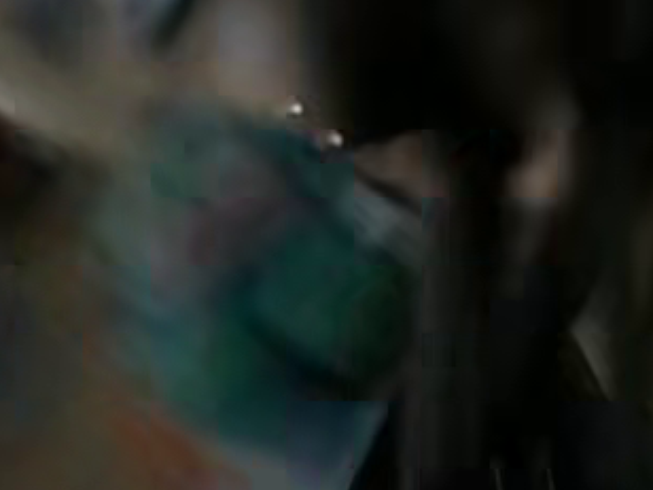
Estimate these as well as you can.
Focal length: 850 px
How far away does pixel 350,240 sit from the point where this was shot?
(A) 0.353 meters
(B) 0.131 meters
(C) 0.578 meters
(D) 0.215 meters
(D)
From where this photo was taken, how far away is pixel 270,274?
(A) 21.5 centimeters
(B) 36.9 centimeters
(A)
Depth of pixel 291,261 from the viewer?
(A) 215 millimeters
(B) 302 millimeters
(A)
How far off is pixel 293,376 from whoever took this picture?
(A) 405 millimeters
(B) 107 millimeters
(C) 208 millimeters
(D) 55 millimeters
(C)
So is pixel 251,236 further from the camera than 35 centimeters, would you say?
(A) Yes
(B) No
(B)
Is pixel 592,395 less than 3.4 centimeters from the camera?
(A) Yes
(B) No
(B)
